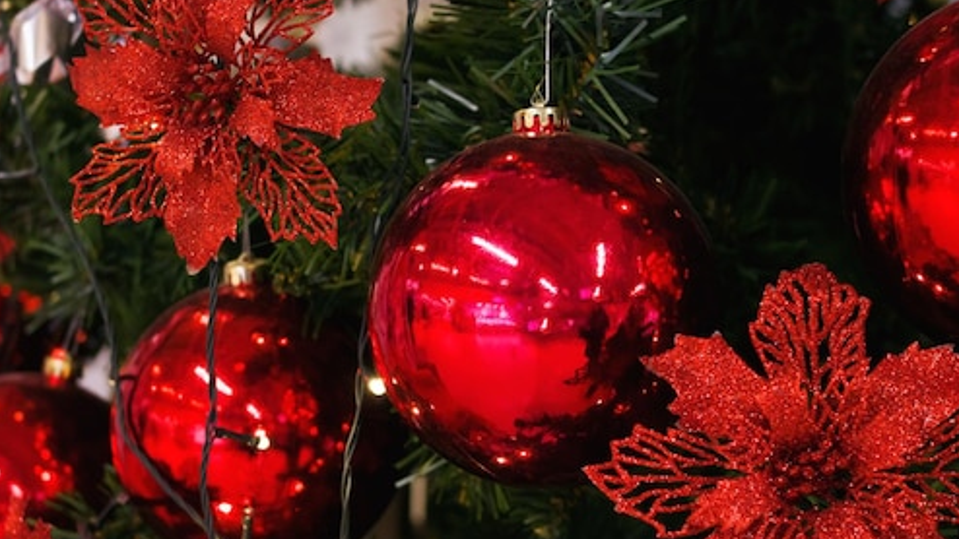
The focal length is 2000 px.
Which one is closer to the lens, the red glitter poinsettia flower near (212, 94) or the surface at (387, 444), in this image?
Comparing the red glitter poinsettia flower near (212, 94) and the surface at (387, 444), the smaller distance from the camera belongs to the red glitter poinsettia flower near (212, 94).
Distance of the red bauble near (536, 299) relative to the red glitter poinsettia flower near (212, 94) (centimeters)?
The red bauble near (536, 299) lies at a distance from the red glitter poinsettia flower near (212, 94) of about 14.3 cm.
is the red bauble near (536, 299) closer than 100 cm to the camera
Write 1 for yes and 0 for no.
1
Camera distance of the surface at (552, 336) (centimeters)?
The range from the camera to the surface at (552, 336) is 69.2 cm.
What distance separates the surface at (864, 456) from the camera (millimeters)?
Relative to the camera, the surface at (864, 456) sits at a depth of 653 mm.
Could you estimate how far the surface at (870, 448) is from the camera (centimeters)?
The z-distance from the camera to the surface at (870, 448) is 65.2 cm.
